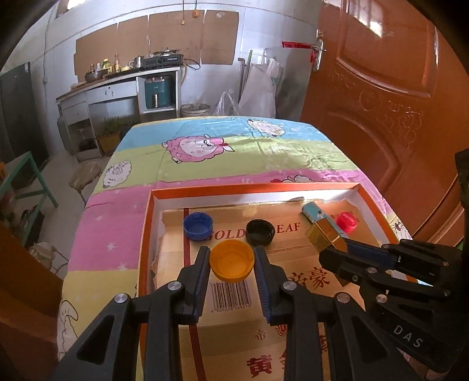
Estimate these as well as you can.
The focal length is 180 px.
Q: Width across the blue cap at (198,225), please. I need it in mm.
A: 31 mm
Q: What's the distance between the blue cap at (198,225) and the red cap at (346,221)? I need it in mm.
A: 185 mm
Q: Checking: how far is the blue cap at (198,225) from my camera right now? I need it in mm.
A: 185 mm
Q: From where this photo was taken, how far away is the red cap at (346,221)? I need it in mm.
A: 202 mm
